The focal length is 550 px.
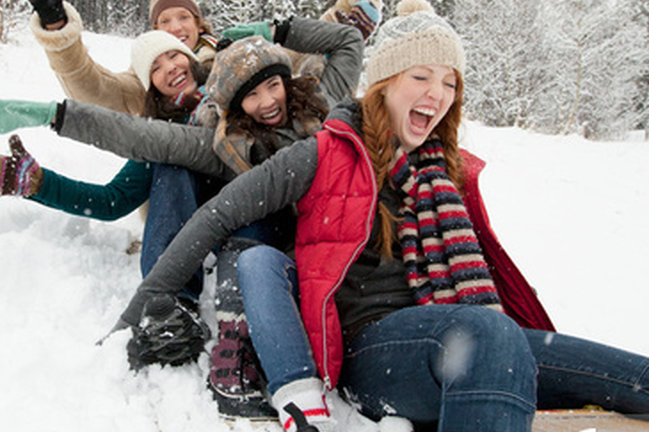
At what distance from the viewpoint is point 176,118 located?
2.93 m

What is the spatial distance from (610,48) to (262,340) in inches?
802

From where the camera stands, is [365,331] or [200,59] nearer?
[365,331]

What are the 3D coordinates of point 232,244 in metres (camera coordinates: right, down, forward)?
(-0.36, 0.11, 2.04)

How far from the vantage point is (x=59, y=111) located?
2.19 meters

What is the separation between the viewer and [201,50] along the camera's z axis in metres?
3.52

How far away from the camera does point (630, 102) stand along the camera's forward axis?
87.0ft

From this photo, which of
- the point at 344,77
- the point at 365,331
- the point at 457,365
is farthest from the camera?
the point at 344,77

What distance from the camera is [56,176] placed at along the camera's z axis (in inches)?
100

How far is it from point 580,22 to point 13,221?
17554 mm

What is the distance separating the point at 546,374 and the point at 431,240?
576mm

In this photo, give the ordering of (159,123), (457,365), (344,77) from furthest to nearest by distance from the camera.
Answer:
1. (344,77)
2. (159,123)
3. (457,365)

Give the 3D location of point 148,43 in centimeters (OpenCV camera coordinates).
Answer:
(-100, -98, 297)

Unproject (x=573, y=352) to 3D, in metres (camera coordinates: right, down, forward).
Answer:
(0.81, 0.45, 1.97)

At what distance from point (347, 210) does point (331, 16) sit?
219cm

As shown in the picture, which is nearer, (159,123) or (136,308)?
(136,308)

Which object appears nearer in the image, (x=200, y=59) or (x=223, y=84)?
(x=223, y=84)

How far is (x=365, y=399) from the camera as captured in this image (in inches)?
71.1

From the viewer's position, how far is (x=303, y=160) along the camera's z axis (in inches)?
76.1

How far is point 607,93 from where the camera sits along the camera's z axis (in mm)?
23951

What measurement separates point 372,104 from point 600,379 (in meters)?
1.19

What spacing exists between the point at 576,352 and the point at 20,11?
503 inches

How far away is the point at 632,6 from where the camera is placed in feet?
69.1
